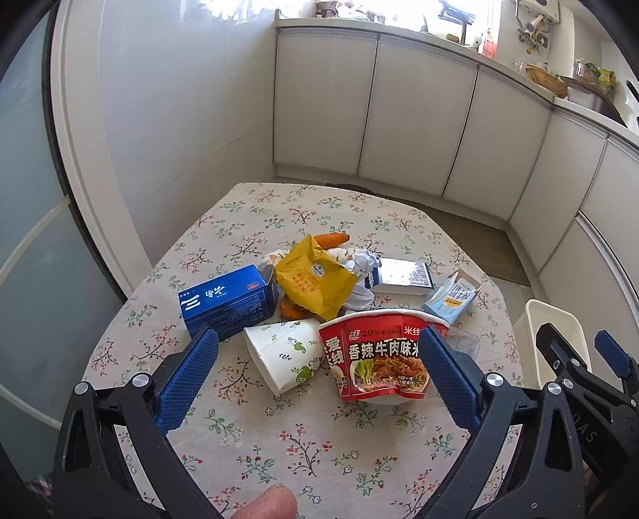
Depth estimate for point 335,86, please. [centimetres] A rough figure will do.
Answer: 79
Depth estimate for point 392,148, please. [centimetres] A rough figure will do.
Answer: 92
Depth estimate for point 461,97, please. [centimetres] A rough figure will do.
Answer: 68
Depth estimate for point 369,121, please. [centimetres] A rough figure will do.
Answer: 86
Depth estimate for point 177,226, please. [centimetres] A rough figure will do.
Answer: 57
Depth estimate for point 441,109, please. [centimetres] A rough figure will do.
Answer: 74
